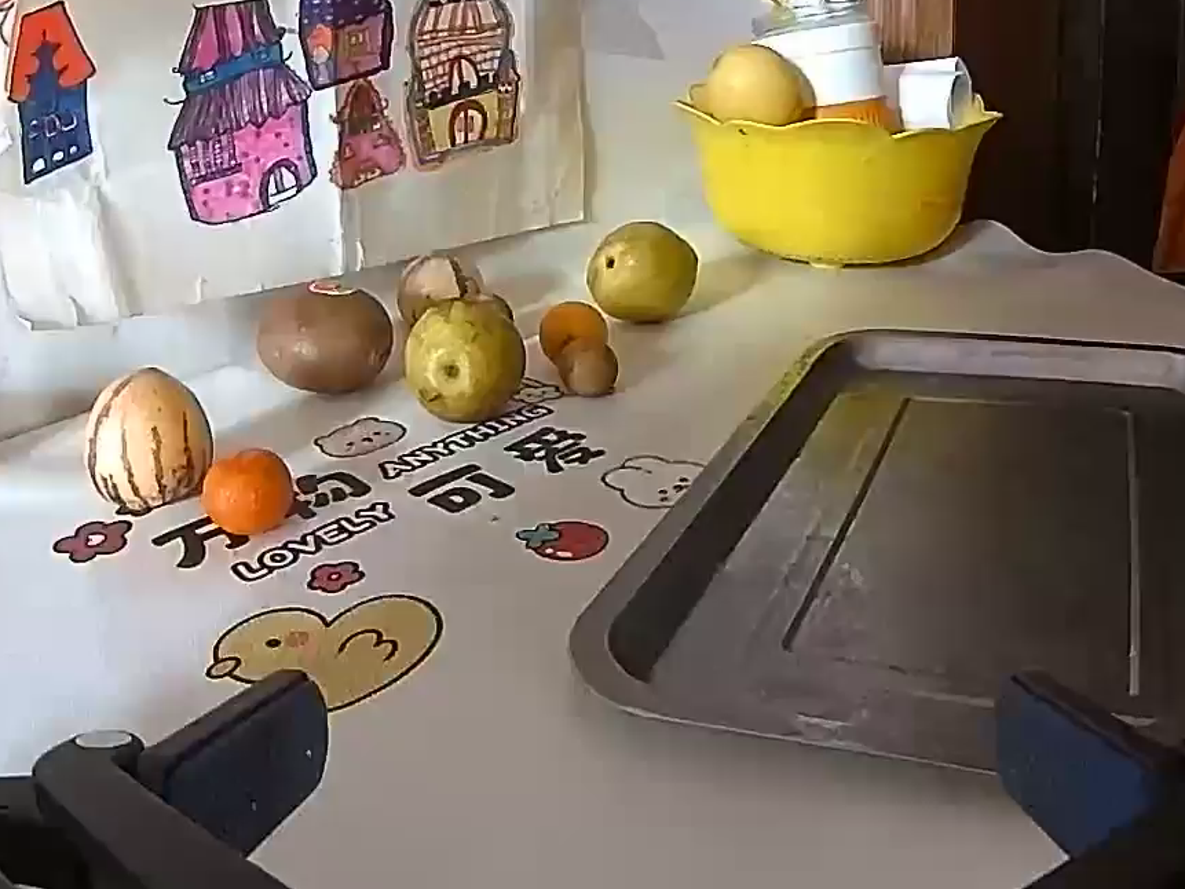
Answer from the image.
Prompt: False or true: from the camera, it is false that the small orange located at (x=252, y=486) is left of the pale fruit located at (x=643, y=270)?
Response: False

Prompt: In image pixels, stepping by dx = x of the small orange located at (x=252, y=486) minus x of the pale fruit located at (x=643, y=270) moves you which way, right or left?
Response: Left

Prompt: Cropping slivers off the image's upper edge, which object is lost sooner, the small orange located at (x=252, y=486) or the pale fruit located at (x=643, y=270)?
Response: The pale fruit

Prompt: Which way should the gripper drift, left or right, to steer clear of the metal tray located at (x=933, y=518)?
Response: Left

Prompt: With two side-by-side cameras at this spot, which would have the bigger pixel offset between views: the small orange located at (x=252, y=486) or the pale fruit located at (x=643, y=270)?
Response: The small orange

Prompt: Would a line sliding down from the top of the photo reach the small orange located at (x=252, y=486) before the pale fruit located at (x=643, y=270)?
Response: No

